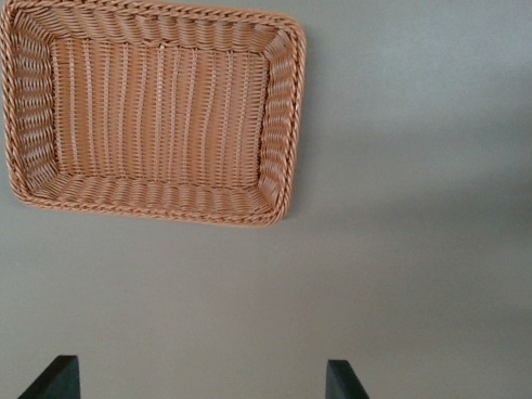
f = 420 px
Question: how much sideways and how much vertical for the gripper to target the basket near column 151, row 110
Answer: For the TCP to aim directly at the basket near column 151, row 110, the required in-plane correction is 9.2 centimetres to the left and 17.5 centimetres up.

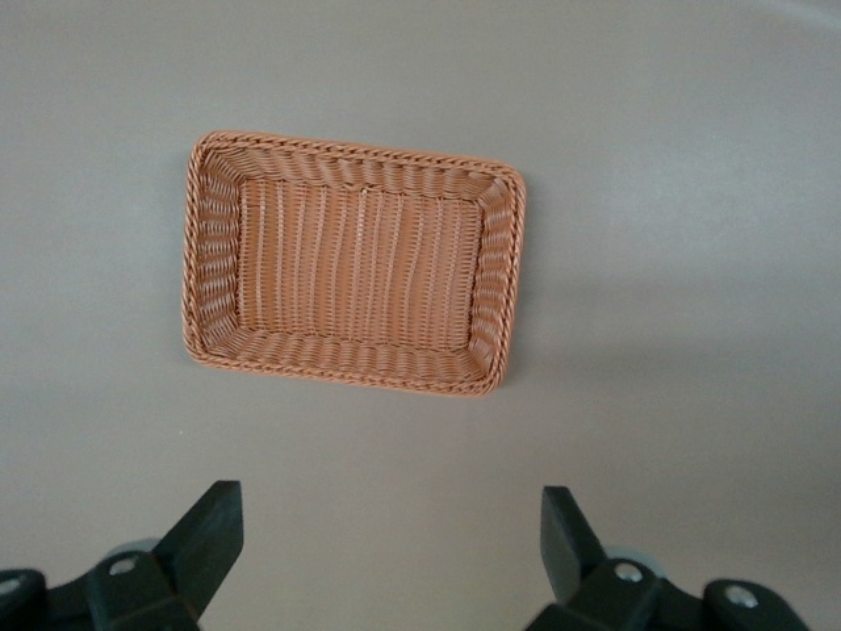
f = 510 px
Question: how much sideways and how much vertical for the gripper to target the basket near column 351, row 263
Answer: For the TCP to aim directly at the basket near column 351, row 263, the required in-plane correction is 7.4 centimetres to the left and 9.1 centimetres up.

